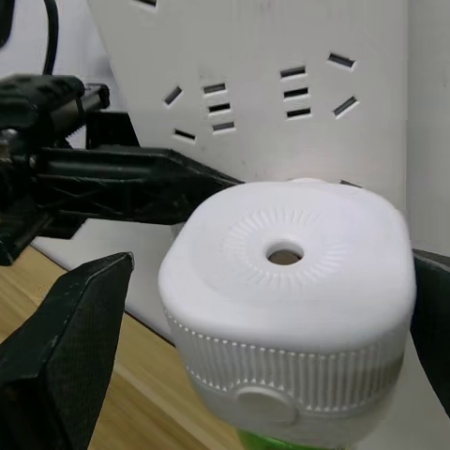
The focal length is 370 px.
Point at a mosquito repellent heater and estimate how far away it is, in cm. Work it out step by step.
Position in the image: (291, 280)
Edges: (159, 280), (406, 332)
Size in pixels = sqrt((406 - 159)**2 + (332 - 280)**2) = 252 px
Actual size ~ 5.4 cm
Depth = focal length * actual size / size in pixels = 370 * 5.4 / 252 = 7.9 cm
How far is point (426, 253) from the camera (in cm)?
9.6
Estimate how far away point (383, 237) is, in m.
0.085
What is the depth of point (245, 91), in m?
0.114
